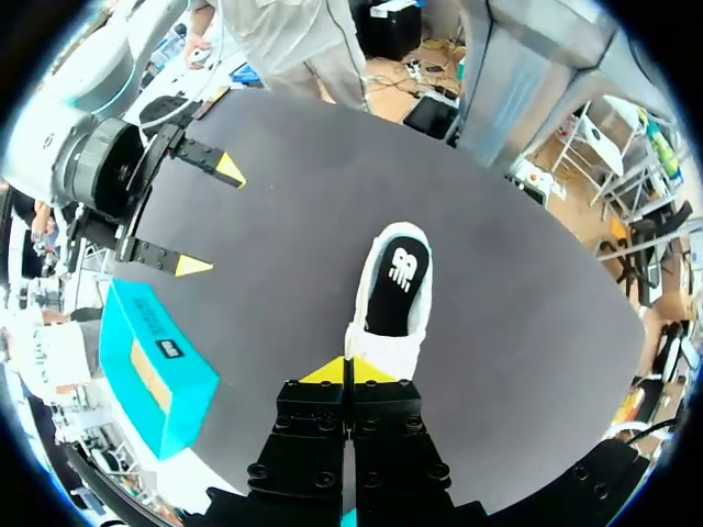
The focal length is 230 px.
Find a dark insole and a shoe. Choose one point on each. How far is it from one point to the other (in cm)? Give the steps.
Dark insole: at (403, 266), depth ≈ 27.7 cm
Shoe: at (393, 293), depth ≈ 30.3 cm
Difference across the image ≈ 3.7 cm
Depth difference = 30.3 - 27.7 = 2.6 cm
Distance = √(difference across the image² + depth difference²) = √(3.7² + 2.6²) = 4.5 cm
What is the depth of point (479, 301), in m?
0.34
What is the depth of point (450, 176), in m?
0.38
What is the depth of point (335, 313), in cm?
37.8
